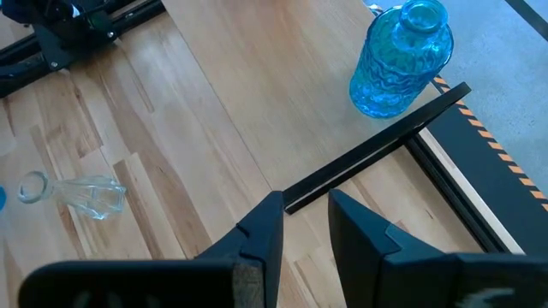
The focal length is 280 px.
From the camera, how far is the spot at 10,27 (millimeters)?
Roughly 525mm
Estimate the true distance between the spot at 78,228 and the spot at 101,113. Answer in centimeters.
Roughly 18.9cm
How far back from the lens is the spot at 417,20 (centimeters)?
Roughly 18.3cm
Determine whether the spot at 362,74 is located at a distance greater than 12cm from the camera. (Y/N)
Y
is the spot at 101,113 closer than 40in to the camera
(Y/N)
Y
